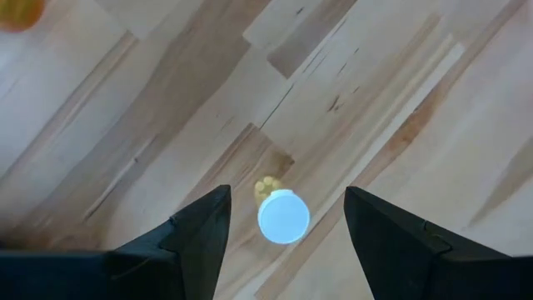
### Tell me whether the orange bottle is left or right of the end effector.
left

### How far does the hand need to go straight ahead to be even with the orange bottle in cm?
roughly 9.3 cm

